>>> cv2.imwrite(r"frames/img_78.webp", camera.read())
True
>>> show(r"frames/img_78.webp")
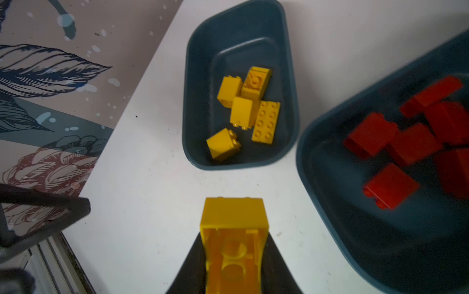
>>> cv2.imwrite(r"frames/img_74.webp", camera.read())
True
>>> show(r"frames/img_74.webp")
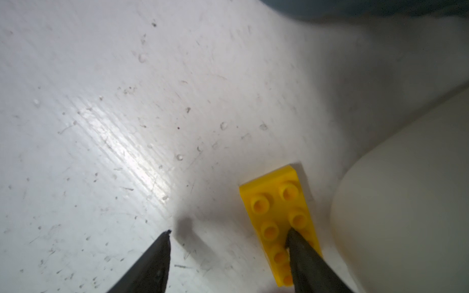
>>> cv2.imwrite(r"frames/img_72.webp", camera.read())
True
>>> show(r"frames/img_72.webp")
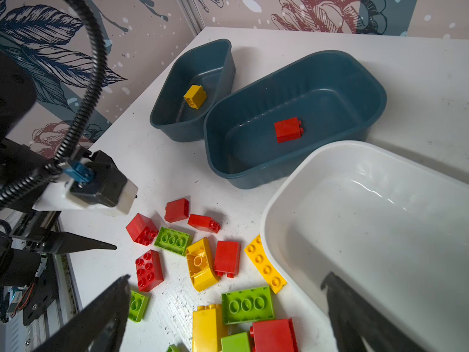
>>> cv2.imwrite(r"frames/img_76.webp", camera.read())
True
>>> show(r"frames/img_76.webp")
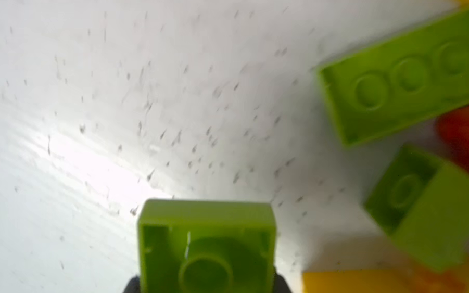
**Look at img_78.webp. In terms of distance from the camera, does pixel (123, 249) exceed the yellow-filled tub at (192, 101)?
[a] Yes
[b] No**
a

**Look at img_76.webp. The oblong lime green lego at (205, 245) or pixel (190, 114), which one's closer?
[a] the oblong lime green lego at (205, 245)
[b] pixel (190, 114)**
a

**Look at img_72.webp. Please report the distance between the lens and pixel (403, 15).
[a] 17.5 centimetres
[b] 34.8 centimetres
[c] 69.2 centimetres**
b

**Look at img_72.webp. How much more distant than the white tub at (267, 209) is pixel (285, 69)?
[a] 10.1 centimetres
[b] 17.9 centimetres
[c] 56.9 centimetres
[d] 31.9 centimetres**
a

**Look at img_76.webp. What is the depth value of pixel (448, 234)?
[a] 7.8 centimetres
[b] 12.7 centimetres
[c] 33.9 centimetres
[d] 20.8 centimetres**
b

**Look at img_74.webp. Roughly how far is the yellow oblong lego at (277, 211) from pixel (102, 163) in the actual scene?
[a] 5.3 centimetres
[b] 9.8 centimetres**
b

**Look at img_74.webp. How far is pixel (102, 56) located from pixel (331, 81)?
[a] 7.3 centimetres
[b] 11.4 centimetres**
b

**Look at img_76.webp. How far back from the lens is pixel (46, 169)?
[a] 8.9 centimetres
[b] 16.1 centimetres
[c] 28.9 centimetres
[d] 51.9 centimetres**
b

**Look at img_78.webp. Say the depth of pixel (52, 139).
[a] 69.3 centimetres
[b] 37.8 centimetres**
b

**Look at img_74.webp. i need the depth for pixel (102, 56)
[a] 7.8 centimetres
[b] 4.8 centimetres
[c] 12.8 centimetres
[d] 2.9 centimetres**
a

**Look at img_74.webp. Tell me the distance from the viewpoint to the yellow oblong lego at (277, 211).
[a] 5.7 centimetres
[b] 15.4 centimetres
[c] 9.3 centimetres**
c

